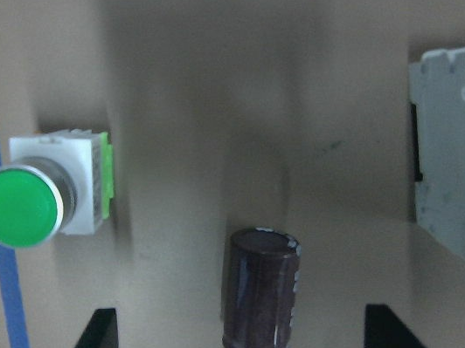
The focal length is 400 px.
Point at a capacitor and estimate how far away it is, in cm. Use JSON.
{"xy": [262, 278], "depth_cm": 16.4}
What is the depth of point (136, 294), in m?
0.19
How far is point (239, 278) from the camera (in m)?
0.17
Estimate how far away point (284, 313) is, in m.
0.17
